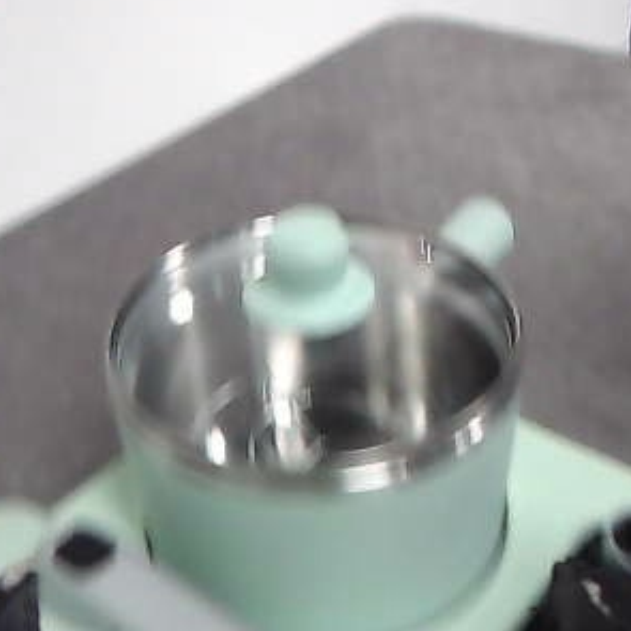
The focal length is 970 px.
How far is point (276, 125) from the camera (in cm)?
84.8
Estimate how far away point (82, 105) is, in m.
0.760
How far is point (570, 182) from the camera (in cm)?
73.8
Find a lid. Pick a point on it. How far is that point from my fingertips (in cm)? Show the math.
Where the fingertips would meet: at (304, 593), depth ≈ 12.3 cm
Lid: at (358, 328), depth ≈ 36.0 cm
Ahead = object depth - fingertip depth = 36.0 - 12.3 = 23.7 cm
Right of the fingertips ≈ 2.2 cm
Down from the fingertips ≈ -4.2 cm
Total distance = √(ahead² + right² + down²) = √(23.7² + 2.2² + (-4.2)²) = 24.2 cm
